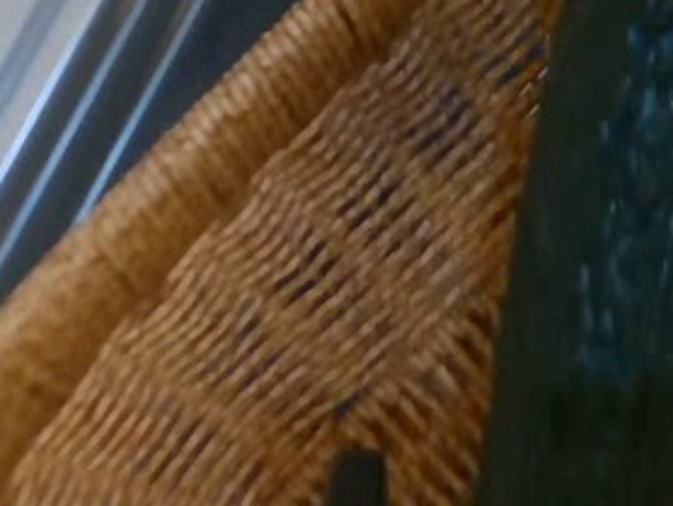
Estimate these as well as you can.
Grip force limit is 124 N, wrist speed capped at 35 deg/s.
- The spot at pixel (81, 61) or the spot at pixel (490, 6), farther from camera?
- The spot at pixel (81, 61)
- Could you estimate how far the basket at pixel (265, 335) is from the camera in cm?
- 31.8 centimeters
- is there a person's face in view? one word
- No
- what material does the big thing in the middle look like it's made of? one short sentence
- It looks like woven wicker or rattan.
- What is the distance between the camera and the spot at pixel (277, 364) in cm?
- 32.2 centimeters
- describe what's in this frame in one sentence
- A blurry close-up of a tan woven surface with a thick wrapped rim, with dark shapes on the right and at the bottom edge and shiny metallic-looking strips at the top left.
- Give an estimate of the distance between the spot at pixel (117, 383) and the basket at pixel (265, 335). Give it in cm.
- 3.3 centimeters
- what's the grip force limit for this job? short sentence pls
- The grip force limit is 124 N.
